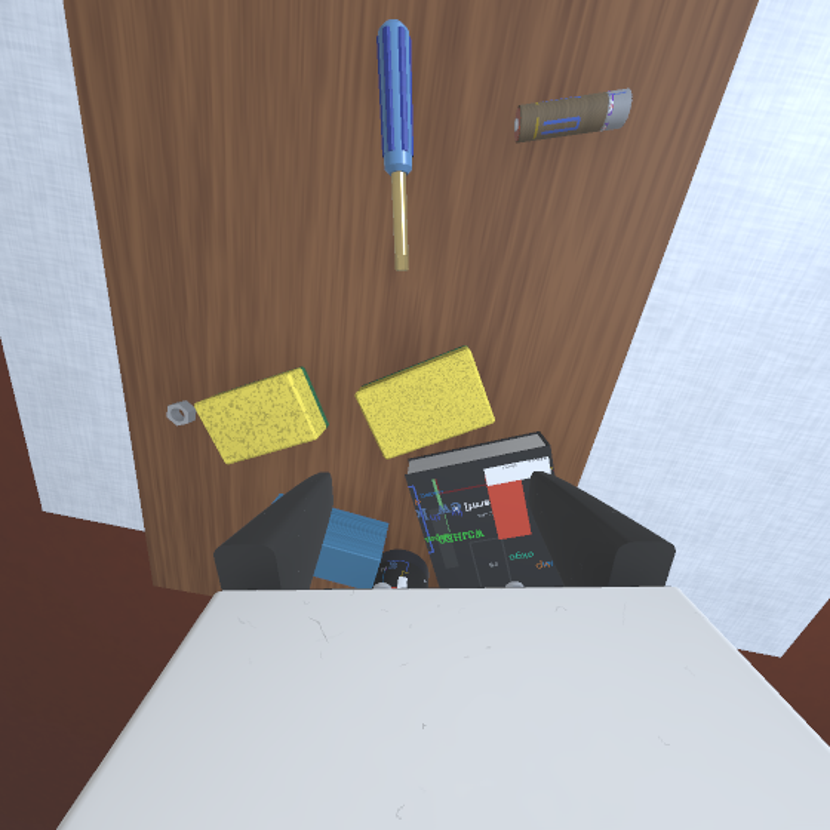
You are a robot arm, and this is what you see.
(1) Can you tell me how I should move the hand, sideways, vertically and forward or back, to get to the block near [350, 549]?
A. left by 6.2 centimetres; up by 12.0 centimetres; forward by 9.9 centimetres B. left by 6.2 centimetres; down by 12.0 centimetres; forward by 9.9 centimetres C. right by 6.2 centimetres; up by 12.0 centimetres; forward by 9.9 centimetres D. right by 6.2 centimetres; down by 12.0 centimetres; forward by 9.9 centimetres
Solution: B.
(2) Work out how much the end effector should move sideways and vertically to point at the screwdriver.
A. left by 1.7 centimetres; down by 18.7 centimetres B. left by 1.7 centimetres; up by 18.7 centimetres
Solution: B.
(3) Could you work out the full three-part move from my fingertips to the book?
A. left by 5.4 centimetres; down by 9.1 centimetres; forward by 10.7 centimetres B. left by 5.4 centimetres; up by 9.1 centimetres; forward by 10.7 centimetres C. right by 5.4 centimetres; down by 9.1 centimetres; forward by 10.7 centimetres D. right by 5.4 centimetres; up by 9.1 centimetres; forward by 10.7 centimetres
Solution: C.
